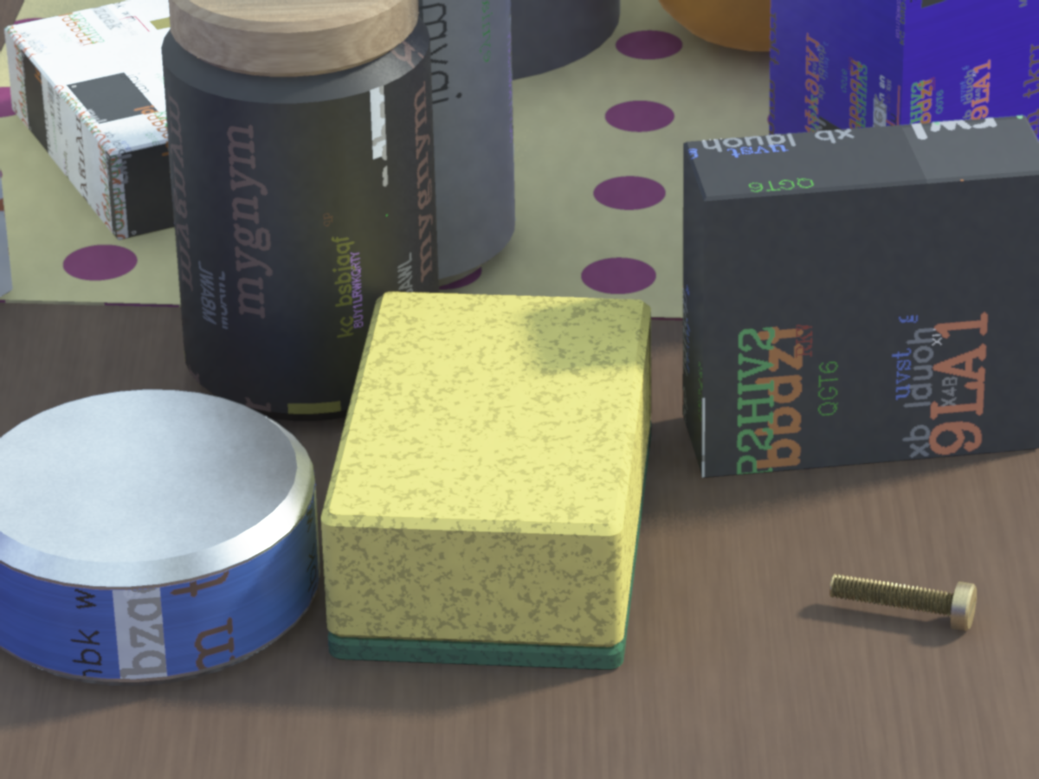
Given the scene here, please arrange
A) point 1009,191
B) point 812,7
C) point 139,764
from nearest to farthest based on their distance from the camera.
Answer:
point 139,764, point 1009,191, point 812,7

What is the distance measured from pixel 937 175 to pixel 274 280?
0.170 metres

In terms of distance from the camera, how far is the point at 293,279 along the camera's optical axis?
961 mm

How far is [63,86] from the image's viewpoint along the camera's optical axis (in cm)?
109.7

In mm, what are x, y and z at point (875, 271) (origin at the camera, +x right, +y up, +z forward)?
(88, 29, 938)

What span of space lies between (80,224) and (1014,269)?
287 millimetres

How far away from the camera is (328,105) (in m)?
0.937

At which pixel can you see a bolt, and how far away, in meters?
[911,597], 0.904 meters

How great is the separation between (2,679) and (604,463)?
151mm

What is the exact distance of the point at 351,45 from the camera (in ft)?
3.067

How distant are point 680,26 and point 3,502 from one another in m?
0.367

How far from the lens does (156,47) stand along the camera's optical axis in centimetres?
111.8

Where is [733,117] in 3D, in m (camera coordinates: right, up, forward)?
(0.064, 0.082, 1.134)

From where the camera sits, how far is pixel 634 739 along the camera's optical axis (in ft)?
2.853

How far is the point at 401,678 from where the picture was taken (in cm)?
89.2

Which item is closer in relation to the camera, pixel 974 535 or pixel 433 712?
pixel 433 712

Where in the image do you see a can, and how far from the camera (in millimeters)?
(152, 537), 882 millimeters

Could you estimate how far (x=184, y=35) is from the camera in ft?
3.097

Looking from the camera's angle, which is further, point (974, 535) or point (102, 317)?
point (102, 317)
